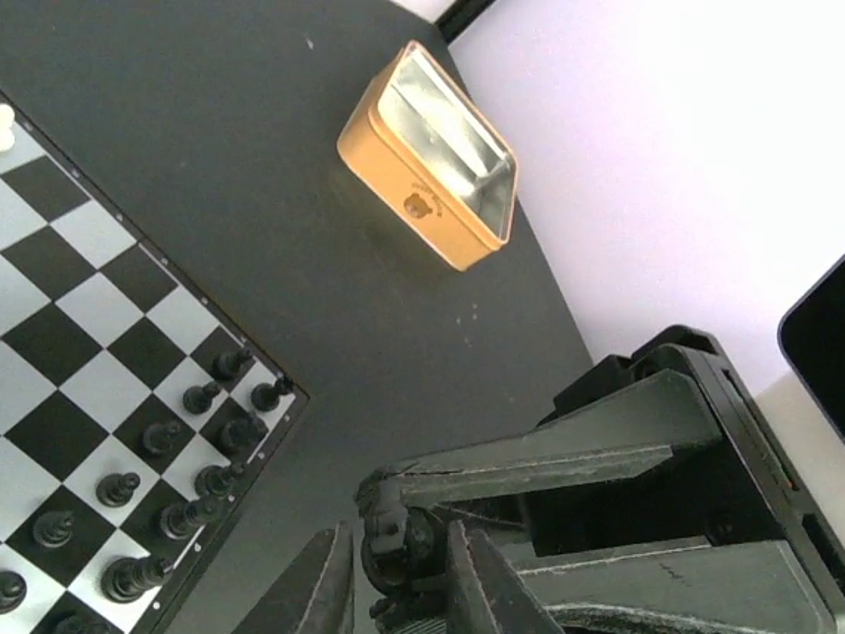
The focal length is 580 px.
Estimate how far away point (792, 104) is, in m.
0.624
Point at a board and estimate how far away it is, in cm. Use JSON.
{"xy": [68, 339], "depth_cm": 27.8}
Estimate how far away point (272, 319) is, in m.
0.394
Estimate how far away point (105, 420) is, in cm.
27.5
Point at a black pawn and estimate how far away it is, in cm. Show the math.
Location: (3, 591)
Endpoints: (2, 571), (2, 614)
Size in pixels = 614 - 571 = 43 px
True size: about 1.6 cm
Distance from the camera = focal length * true size / size in pixels = 580 * 1.6 / 43 = 21.6 cm
